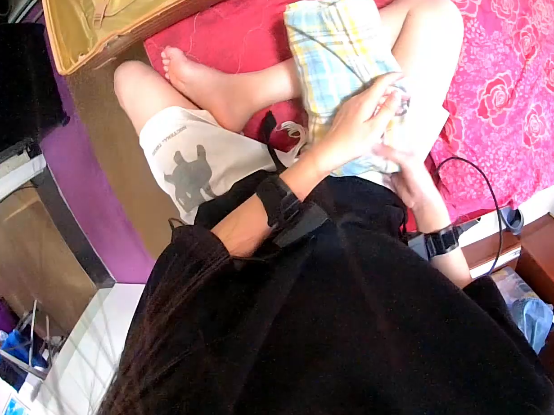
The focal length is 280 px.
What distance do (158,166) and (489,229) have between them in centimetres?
138.1

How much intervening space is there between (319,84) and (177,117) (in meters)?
0.250

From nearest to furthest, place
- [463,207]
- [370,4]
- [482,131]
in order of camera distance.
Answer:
1. [370,4]
2. [482,131]
3. [463,207]

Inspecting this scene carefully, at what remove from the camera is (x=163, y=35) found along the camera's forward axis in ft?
1.440

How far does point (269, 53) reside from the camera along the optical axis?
457mm

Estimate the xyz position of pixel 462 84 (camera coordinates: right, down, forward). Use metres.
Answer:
(0.349, -0.226, 0.394)

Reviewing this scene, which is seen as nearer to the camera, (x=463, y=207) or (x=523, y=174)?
(x=523, y=174)

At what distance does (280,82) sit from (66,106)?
1029 millimetres

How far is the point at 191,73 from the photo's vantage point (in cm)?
43.7

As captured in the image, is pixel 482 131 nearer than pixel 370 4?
No

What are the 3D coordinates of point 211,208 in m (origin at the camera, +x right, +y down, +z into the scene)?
(-0.111, 0.003, 0.464)

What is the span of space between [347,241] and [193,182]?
0.906ft

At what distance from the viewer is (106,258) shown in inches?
49.25

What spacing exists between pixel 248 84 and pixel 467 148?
442mm

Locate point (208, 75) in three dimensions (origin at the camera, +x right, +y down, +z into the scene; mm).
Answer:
(-124, -231, 439)

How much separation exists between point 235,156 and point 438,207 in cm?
33.7

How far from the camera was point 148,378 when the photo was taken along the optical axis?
207 mm

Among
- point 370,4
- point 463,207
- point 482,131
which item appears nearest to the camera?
point 370,4

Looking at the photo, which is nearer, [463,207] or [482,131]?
[482,131]

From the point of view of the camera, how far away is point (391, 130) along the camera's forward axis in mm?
347

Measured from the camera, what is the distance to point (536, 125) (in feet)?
1.232

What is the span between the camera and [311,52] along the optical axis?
32.9cm

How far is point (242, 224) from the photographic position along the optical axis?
0.338m
